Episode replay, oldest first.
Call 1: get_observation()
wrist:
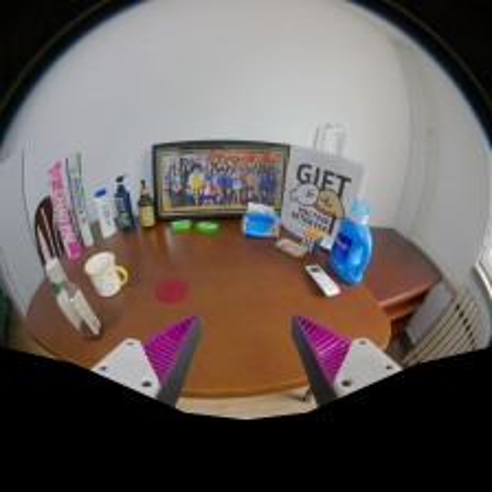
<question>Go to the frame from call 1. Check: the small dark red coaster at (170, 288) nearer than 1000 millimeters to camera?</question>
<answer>Yes</answer>
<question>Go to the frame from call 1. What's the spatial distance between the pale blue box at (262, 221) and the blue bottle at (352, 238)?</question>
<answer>About 335 millimeters</answer>
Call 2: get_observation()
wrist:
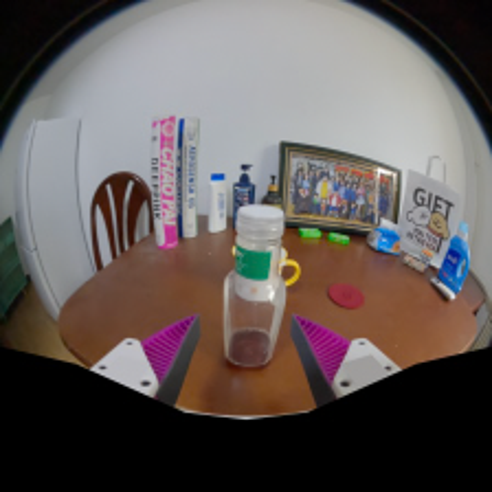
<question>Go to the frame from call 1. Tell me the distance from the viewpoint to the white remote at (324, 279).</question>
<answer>About 506 millimeters</answer>
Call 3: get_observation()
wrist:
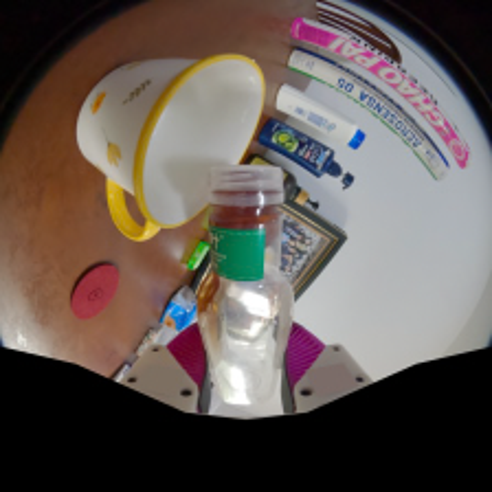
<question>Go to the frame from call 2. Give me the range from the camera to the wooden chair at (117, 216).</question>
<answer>About 756 millimeters</answer>
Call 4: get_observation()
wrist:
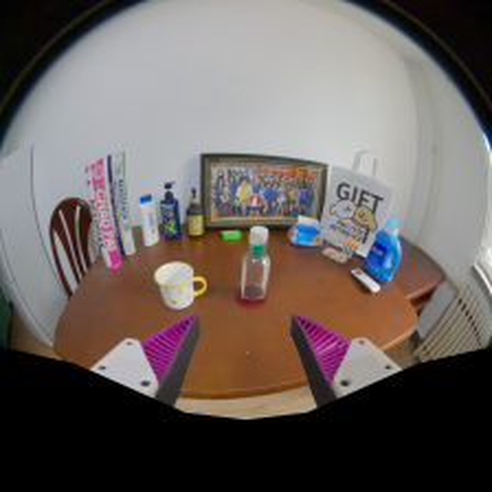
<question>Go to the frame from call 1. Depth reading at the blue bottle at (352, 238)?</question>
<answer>About 483 millimeters</answer>
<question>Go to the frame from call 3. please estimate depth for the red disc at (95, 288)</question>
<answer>About 168 millimeters</answer>
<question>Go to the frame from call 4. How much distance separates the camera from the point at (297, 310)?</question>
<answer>About 474 millimeters</answer>
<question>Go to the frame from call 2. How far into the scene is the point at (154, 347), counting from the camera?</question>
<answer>About 90 millimeters</answer>
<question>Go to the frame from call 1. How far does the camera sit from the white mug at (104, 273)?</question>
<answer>About 370 millimeters</answer>
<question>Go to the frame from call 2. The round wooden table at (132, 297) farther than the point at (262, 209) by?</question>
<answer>About 160 millimeters</answer>
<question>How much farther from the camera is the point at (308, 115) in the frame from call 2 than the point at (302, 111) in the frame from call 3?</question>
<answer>335 millimeters</answer>
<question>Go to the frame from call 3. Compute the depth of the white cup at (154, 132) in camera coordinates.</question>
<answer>About 50 millimeters</answer>
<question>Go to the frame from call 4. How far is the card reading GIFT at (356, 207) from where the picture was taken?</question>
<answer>About 694 millimeters</answer>
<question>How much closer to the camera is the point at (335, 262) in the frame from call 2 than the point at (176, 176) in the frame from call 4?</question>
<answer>293 millimeters</answer>
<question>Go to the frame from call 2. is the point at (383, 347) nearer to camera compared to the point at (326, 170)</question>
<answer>Yes</answer>
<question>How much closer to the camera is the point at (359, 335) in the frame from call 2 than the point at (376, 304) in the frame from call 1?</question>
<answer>177 millimeters</answer>
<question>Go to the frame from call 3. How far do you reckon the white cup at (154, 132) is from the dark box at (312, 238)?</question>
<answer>About 551 millimeters</answer>
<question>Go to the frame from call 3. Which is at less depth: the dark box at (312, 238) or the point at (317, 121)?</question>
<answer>The point at (317, 121)</answer>
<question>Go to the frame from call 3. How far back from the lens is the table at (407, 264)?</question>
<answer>About 522 millimeters</answer>
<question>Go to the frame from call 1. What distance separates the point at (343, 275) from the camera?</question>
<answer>About 525 millimeters</answer>
